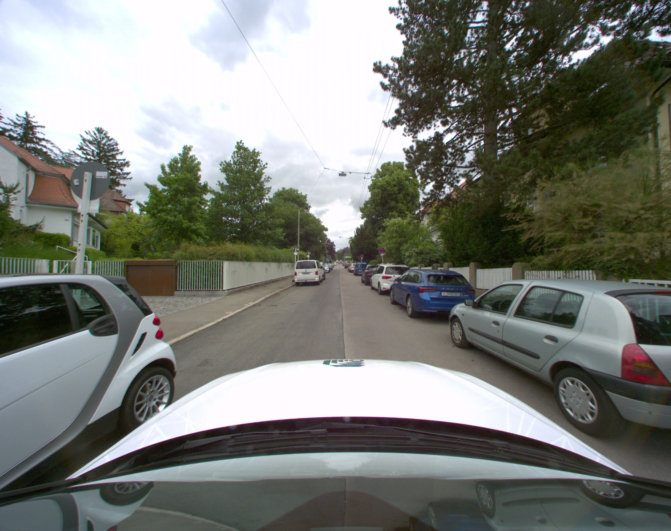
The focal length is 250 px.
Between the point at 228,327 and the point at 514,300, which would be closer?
the point at 514,300

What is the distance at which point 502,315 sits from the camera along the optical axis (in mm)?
3644

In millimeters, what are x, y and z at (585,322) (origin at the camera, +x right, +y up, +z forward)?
(2416, -564, 2472)

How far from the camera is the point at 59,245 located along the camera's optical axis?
677 inches

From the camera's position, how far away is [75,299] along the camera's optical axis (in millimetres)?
2035

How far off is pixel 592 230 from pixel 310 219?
35.1 m

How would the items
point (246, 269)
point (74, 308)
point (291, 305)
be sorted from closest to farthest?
point (74, 308) → point (291, 305) → point (246, 269)

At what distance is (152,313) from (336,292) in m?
11.8

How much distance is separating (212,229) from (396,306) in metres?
21.3

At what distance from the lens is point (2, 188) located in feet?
43.6

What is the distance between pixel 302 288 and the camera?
653 inches

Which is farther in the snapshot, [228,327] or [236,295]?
[236,295]

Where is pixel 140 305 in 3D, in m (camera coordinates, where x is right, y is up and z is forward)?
(-2.03, -0.42, 2.56)

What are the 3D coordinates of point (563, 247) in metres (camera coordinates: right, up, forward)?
(5.45, 0.39, 6.12)

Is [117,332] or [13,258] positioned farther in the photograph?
[13,258]

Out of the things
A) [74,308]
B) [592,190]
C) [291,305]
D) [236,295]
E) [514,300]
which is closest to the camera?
[74,308]

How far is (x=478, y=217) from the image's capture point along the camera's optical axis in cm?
1018

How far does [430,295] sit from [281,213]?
32702 mm

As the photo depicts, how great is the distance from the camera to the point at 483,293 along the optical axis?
4.31 metres

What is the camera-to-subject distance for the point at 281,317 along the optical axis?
762 centimetres

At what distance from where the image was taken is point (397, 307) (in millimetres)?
9399

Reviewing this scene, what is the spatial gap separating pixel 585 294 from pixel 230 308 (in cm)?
932

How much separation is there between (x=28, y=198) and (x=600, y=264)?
30112 millimetres
